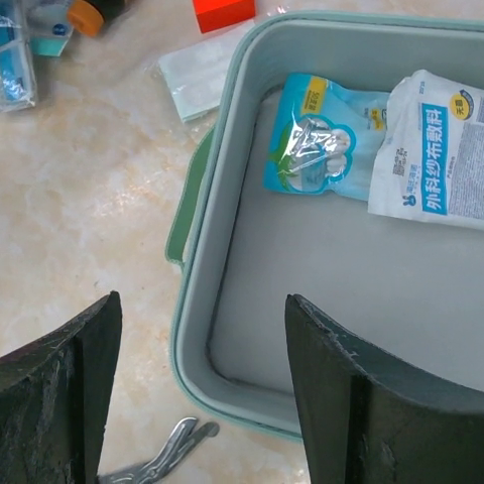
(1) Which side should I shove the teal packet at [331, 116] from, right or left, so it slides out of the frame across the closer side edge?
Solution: Left
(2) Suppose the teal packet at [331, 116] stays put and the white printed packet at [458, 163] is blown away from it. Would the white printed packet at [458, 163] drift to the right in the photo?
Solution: Yes
